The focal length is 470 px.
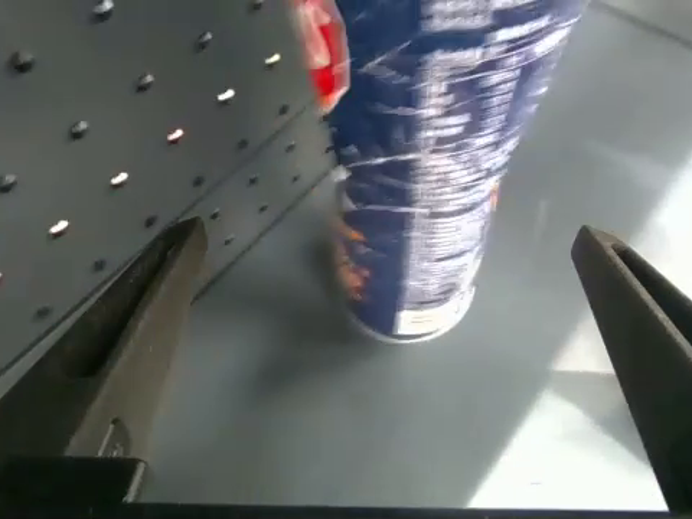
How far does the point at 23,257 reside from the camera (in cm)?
14.7

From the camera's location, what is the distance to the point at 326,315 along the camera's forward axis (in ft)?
0.766

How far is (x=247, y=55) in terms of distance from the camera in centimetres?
17.2

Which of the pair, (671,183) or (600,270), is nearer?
(600,270)

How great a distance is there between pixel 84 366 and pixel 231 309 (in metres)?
0.154

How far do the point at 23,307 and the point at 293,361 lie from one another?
11.1 centimetres

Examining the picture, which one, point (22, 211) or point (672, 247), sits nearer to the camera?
point (22, 211)

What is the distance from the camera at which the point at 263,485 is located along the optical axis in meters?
0.199

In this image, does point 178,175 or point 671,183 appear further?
point 671,183

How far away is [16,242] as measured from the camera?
0.142 m

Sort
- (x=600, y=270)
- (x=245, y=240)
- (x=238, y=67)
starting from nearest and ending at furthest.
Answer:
1. (x=600, y=270)
2. (x=238, y=67)
3. (x=245, y=240)

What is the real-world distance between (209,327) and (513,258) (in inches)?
6.18

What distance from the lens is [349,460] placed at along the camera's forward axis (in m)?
0.203

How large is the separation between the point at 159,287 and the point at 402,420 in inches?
5.67

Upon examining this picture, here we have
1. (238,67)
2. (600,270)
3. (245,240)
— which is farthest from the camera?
(245,240)

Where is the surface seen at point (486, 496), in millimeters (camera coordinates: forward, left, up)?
(191, -58, -98)

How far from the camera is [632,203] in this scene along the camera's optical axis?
10.38 inches

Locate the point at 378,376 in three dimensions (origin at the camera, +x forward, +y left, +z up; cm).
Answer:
(21.8, -1.5, -5.5)

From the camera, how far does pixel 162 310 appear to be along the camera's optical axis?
9.8 cm

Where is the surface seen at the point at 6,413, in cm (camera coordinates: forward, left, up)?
(7.1, 5.1, -2.3)

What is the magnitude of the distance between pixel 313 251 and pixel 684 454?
188 millimetres

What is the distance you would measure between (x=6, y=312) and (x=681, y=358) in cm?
18.5

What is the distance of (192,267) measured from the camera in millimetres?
116
